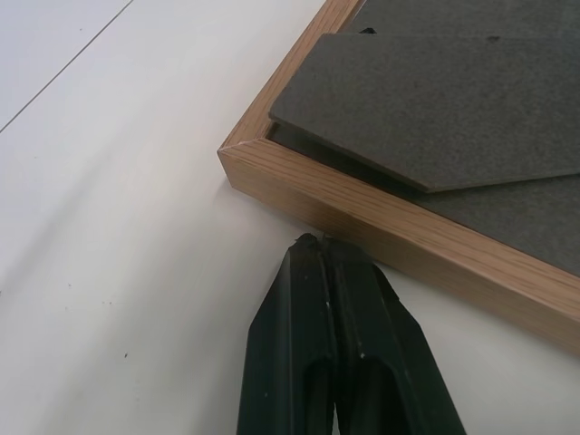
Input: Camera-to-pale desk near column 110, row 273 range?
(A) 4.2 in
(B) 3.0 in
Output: A
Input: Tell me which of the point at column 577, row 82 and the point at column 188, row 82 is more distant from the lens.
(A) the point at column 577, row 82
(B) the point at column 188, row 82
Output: B
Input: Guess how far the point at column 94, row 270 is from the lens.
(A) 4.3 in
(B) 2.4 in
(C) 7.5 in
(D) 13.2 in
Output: A
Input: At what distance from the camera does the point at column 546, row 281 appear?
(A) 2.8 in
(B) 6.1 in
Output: A
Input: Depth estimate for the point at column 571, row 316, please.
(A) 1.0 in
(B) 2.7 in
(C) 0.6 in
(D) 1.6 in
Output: B
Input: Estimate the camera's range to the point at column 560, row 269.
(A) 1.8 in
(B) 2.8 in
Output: B
